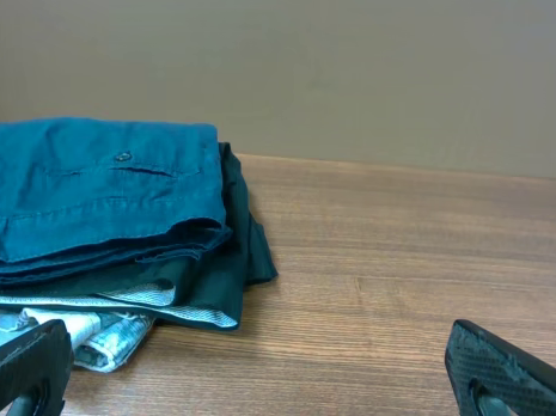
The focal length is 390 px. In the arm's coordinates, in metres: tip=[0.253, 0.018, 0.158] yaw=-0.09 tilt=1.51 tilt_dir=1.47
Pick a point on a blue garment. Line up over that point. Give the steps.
Blue garment: pixel (55, 196)
Where the gripper would land: below the picture
Error right in the picture ~ -0.153 m
Error up in the picture ~ 0.194 m
Picture right, in the arm's axes = (cos(yaw), sin(yaw)) = (cos(-0.09), sin(-0.09)) = (0.996, -0.090)
Picture up, in the arm's axes = (-sin(yaw), cos(yaw)) = (0.090, 0.996)
Move = error right * picture right + error up * picture up = -0.153 * (0.996, -0.090) + 0.194 * (0.090, 0.996) = (-0.135, 0.207) m
Target = tip + move = (0.253, 0.018) + (-0.135, 0.207) = (0.118, 0.225) m
Length of the move = sqrt((-0.135)**2 + 0.207**2) = 0.247 m
Lined up before the move (within 0.02 m)? 0.247 >= 0.02, so no
